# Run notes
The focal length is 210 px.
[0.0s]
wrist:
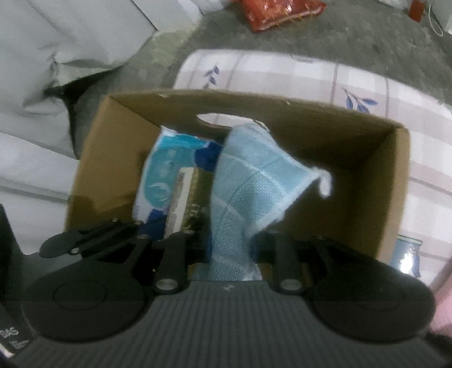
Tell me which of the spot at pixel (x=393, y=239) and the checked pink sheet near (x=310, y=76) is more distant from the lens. The checked pink sheet near (x=310, y=76)
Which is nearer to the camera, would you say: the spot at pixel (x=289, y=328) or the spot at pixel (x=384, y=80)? The spot at pixel (x=289, y=328)
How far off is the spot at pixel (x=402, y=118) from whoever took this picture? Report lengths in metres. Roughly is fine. 0.20 m
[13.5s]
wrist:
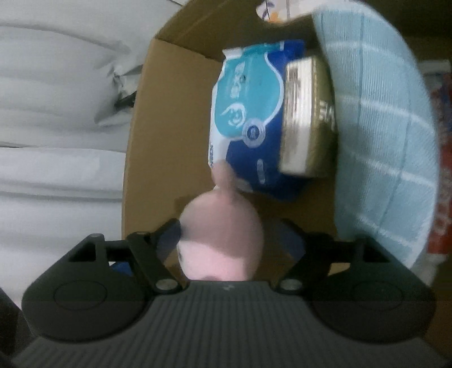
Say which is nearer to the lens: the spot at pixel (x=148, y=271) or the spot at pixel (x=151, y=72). The spot at pixel (x=148, y=271)
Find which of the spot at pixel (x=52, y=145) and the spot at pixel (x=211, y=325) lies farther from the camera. The spot at pixel (x=52, y=145)
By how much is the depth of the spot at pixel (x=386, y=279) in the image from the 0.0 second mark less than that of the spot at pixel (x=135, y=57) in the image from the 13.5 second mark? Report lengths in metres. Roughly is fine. 0.96 m
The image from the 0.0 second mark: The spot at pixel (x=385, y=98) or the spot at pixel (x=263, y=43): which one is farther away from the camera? The spot at pixel (x=263, y=43)
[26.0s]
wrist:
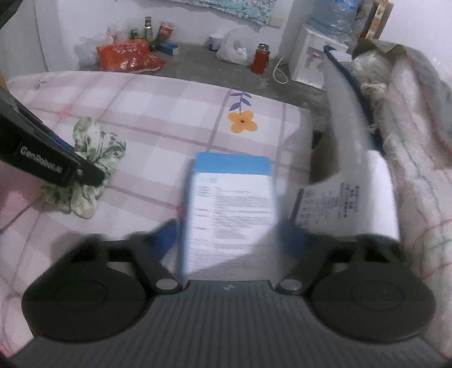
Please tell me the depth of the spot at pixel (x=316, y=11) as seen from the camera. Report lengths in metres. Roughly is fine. 0.83 m
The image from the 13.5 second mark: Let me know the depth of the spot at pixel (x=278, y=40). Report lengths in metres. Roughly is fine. 0.15 m
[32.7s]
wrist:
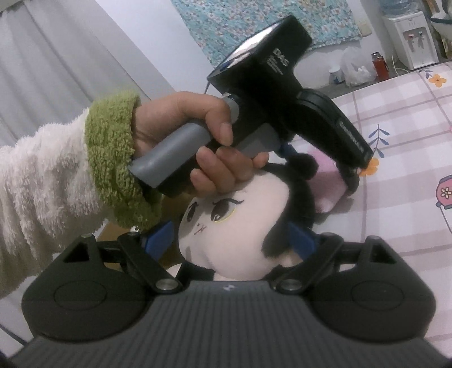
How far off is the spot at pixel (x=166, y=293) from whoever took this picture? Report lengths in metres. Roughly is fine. 0.05 m
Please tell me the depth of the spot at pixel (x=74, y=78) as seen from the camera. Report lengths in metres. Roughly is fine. 1.24 m
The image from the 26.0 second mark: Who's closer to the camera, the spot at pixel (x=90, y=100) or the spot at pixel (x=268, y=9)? The spot at pixel (x=90, y=100)
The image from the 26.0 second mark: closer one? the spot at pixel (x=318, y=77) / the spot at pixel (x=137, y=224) The spot at pixel (x=137, y=224)
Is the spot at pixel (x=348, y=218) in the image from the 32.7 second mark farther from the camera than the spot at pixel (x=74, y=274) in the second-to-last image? Yep
